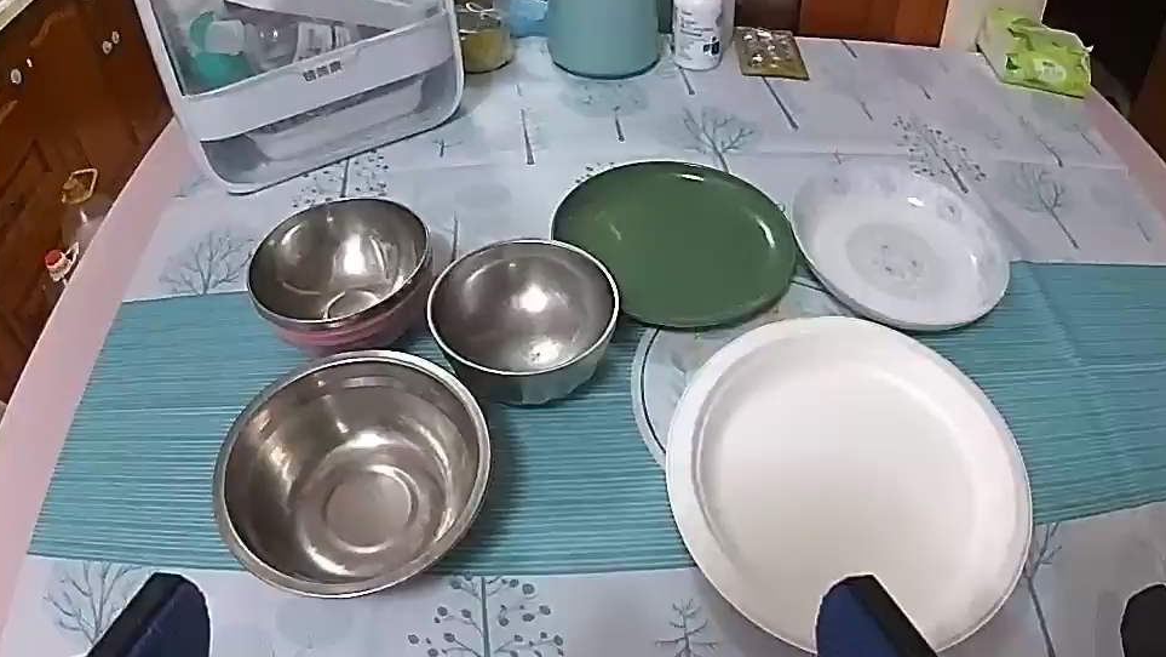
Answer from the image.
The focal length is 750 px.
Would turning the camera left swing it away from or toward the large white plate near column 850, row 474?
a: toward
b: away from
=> b
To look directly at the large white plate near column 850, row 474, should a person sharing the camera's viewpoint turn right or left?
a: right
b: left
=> a
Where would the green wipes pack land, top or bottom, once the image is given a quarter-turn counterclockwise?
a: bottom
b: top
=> b
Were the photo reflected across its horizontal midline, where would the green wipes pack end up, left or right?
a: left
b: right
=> b
